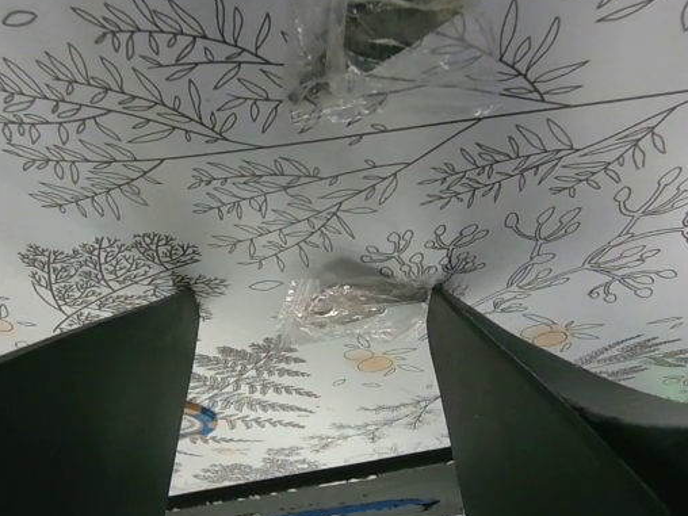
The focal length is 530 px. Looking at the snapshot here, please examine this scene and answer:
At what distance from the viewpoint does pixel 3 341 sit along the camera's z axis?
167mm

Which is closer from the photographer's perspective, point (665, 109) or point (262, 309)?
point (665, 109)

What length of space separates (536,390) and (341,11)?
0.065 m

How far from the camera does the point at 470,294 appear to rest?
150mm

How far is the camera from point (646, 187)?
0.117 meters

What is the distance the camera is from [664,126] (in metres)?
0.103

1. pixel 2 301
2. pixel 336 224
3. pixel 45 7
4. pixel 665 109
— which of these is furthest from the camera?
pixel 2 301

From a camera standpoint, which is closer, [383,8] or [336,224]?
[383,8]

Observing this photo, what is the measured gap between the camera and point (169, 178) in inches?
4.31

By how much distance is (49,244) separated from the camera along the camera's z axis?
0.126m

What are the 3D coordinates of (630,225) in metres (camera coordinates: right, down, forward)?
(0.067, -0.008, 0.127)

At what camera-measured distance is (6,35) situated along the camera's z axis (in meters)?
0.082

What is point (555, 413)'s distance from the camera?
2.96 inches

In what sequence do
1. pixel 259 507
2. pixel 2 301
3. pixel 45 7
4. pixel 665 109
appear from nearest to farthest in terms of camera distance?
pixel 45 7 < pixel 665 109 < pixel 2 301 < pixel 259 507

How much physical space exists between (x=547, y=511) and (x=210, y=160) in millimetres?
84

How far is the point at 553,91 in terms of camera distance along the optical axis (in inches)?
3.74

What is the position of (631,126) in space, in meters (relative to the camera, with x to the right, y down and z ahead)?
(0.055, -0.025, 0.102)

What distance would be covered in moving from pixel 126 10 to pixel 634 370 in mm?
197

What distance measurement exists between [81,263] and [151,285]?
18 millimetres

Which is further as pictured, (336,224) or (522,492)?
(336,224)

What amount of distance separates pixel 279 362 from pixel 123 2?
13.0 centimetres

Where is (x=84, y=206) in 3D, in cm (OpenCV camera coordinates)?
(-5.8, -1.2, 11.6)

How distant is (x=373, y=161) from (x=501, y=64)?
0.100ft
